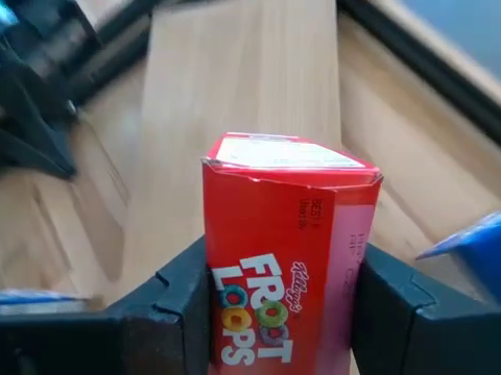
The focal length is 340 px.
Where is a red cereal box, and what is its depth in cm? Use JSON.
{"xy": [292, 192], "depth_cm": 7.1}
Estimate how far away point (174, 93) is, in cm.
33.9
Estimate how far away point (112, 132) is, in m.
0.41
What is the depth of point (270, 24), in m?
0.33
